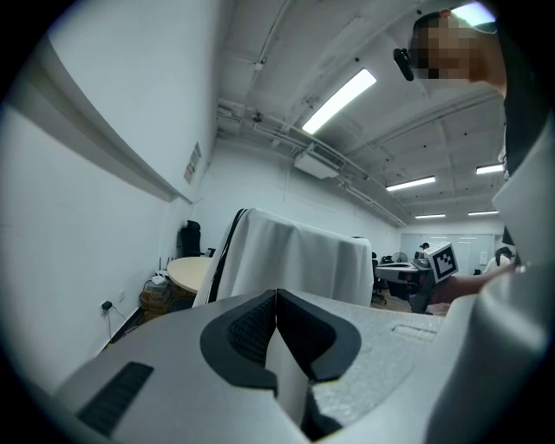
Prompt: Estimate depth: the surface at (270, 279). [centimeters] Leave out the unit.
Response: 16.1

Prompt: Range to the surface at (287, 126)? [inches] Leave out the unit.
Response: 79.2

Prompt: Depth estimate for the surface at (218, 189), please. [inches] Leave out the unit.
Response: 96.5

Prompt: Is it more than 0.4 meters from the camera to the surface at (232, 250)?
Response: no

